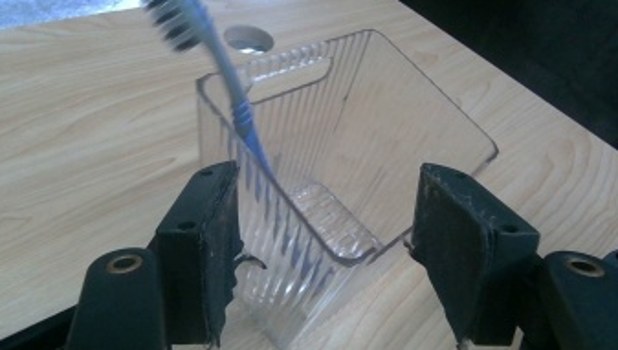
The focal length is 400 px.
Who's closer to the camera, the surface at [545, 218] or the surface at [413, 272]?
surface at [413, 272]
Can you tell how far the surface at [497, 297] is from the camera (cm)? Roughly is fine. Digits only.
8
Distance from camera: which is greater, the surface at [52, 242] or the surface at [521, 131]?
surface at [521, 131]
